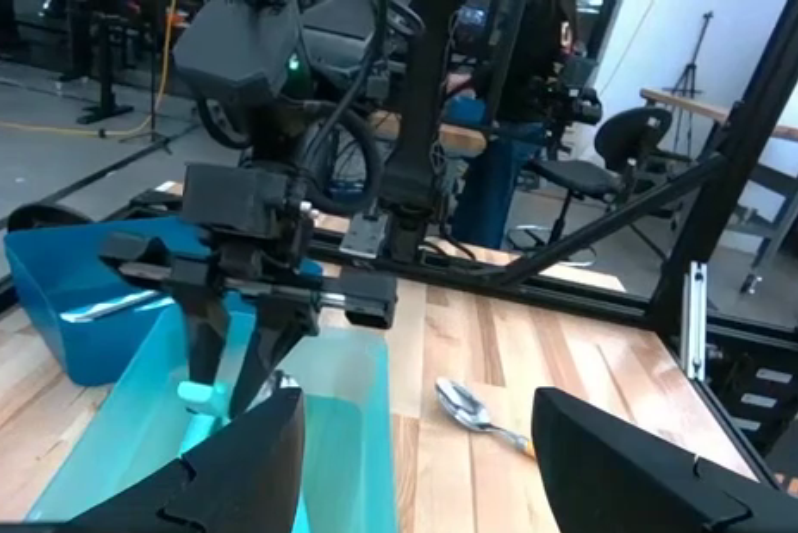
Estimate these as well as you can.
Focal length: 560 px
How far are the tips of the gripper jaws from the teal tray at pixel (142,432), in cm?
34.6 cm in a straight line.
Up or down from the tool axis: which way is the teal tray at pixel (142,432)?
Move the gripper down.
